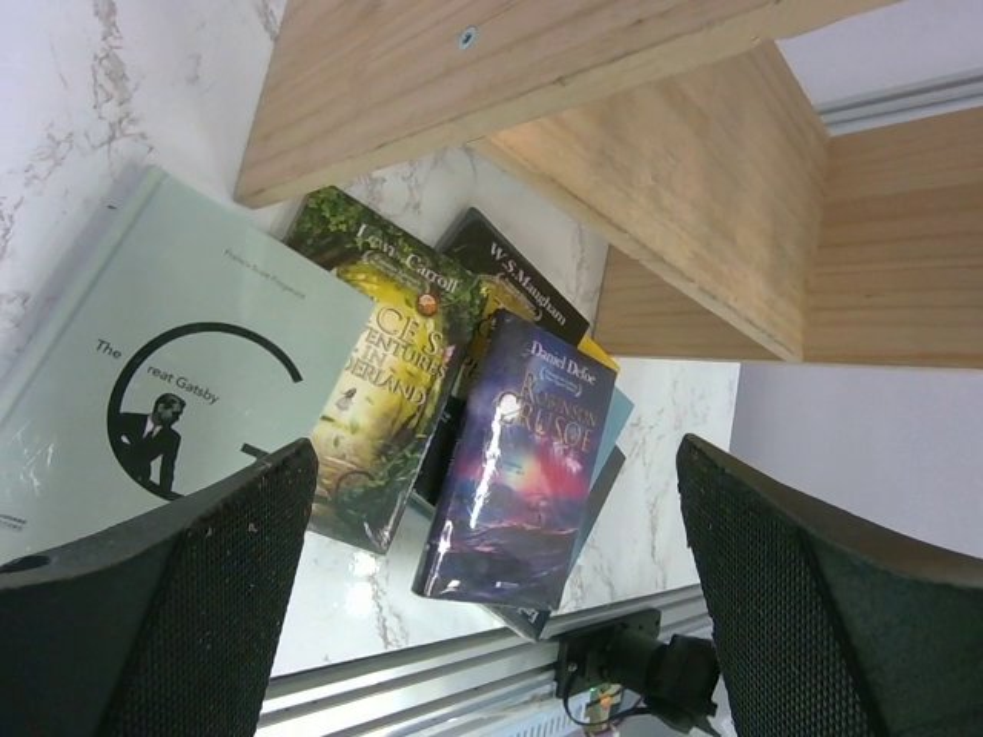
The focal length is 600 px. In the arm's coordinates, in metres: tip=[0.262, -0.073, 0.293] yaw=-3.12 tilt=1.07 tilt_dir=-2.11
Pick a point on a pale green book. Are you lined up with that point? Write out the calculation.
Pale green book: at (192, 352)
Going straight down, the gripper lands at: (179, 391)
Error right in the image ≈ 0.007 m
Error up in the image ≈ 0.022 m
Image right, in the arm's axes = (cos(yaw), sin(yaw)) = (cos(-3.12), sin(-3.12)) = (-1.000, -0.022)
Image up, in the arm's axes = (-sin(yaw), cos(yaw)) = (0.022, -1.000)
Move = error right × image right + error up × image up = 0.007 × (-1.000, -0.022) + 0.022 × (0.022, -1.000) = (-0.007, -0.022) m
Goal = tip + move = (0.262, -0.073) + (-0.007, -0.022) = (0.255, -0.095) m
Length of the move = √((-0.007)² + (-0.022)²) = 0.023 m
Lined up (within 0.02 m)? 0.023 ≥ 0.02, so no
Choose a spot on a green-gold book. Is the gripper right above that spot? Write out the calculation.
Green-gold book: at (377, 423)
Going straight down, the gripper lands at: (179, 391)
Error right in the image ≈ 0.126 m
Error up in the image ≈ -0.029 m
Image right, in the arm's axes = (cos(yaw), sin(yaw)) = (cos(-3.12), sin(-3.12)) = (-1.000, -0.022)
Image up, in the arm's axes = (-sin(yaw), cos(yaw)) = (0.022, -1.000)
Move = error right × image right + error up × image up = 0.126 × (-1.000, -0.022) + (-0.029) × (0.022, -1.000) = (-0.127, 0.026) m
Goal = tip + move = (0.262, -0.073) + (-0.127, 0.026) = (0.135, -0.047) m
Length of the move = √((-0.127)² + 0.026²) = 0.130 m
Lined up (within 0.02 m)? 0.130 ≥ 0.02, so no
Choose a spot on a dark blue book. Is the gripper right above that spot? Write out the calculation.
Dark blue book: at (516, 484)
Going straight down, the gripper lands at: (179, 391)
Error right in the image ≈ 0.231 m
Error up in the image ≈ -0.083 m
Image right, in the arm's axes = (cos(yaw), sin(yaw)) = (cos(-3.12), sin(-3.12)) = (-1.000, -0.022)
Image up, in the arm's axes = (-sin(yaw), cos(yaw)) = (0.022, -1.000)
Move = error right × image right + error up × image up = 0.231 × (-1.000, -0.022) + (-0.083) × (0.022, -1.000) = (-0.233, 0.078) m
Goal = tip + move = (0.262, -0.073) + (-0.233, 0.078) = (0.029, 0.005) m
Length of the move = √((-0.233)² + 0.078²) = 0.246 m
Lined up (within 0.02 m)? 0.246 ≥ 0.02, so no
